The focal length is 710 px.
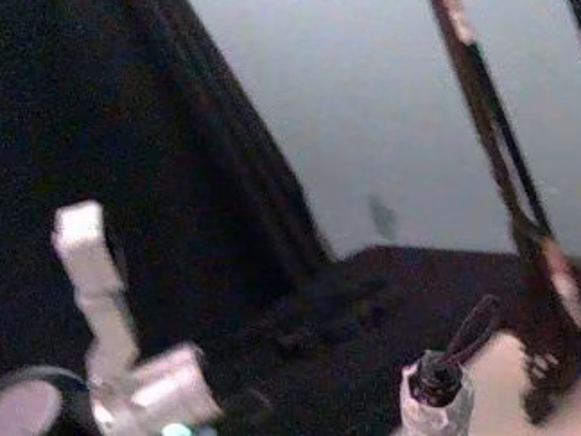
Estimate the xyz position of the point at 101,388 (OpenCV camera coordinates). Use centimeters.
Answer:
(-12.2, 11.3, 48.5)

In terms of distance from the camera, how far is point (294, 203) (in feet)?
3.77

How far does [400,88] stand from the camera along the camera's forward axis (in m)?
0.79

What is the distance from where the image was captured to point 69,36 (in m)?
1.03

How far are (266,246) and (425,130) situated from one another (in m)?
0.42

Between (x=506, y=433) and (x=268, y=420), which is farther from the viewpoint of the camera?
(x=268, y=420)

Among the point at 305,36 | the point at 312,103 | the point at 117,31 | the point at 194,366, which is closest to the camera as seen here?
the point at 194,366

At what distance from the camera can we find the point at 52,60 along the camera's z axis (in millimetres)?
1018

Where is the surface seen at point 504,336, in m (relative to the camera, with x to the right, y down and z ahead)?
(0.192, 0.106, 0.610)

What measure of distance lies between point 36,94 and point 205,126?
0.771ft

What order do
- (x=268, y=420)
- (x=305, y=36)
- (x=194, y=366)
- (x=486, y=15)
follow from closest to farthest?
(x=194, y=366), (x=486, y=15), (x=268, y=420), (x=305, y=36)

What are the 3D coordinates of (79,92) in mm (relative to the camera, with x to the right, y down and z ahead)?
(-285, -173, 1032)

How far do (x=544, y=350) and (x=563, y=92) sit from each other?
24.0 cm

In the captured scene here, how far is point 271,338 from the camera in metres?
0.51

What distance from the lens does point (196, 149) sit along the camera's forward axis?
111.0 centimetres

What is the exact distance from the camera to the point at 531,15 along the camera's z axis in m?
0.58

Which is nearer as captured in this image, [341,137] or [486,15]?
[486,15]

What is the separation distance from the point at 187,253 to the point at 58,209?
190 millimetres

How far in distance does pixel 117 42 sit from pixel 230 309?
42.5 cm

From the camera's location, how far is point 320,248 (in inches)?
46.27

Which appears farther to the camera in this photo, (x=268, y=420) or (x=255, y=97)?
(x=255, y=97)

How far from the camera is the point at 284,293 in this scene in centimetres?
116.4

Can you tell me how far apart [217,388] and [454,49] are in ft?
0.92
